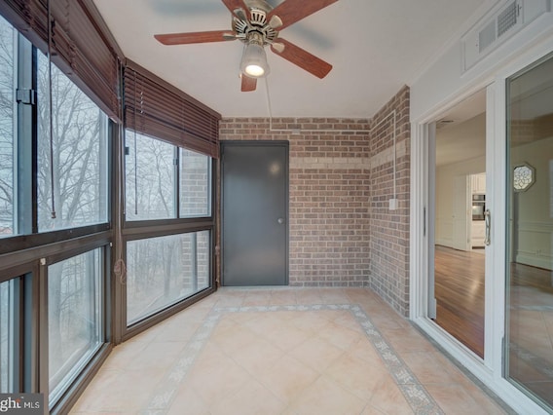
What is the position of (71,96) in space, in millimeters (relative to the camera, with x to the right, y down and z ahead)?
(-1338, -728, 1547)

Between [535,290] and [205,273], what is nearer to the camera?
[535,290]

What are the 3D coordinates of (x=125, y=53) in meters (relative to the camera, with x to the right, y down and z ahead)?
(-1.28, -1.32, 1.98)

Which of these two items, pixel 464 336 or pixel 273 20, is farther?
pixel 464 336

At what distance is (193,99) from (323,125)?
1.76 metres

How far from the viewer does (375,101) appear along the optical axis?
107 inches

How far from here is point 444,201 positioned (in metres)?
6.42

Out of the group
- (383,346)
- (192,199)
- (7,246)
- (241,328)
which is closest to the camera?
(7,246)

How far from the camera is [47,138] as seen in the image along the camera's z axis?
1349mm

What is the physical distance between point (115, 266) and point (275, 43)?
82.7 inches

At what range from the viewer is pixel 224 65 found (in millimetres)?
2081

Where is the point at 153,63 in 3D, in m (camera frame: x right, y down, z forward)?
(-1.11, -1.31, 2.11)

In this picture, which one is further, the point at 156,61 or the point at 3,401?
the point at 156,61

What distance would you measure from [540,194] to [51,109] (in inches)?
110

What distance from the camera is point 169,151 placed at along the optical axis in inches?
100

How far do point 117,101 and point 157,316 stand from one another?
201 centimetres

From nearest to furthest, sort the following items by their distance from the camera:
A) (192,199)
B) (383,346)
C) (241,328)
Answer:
(383,346) → (241,328) → (192,199)

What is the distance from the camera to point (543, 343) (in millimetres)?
1208

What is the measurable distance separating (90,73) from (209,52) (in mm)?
873

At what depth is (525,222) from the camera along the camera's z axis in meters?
1.27

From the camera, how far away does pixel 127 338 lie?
206cm

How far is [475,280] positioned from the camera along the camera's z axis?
3.29 m

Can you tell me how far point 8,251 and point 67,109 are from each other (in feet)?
3.13
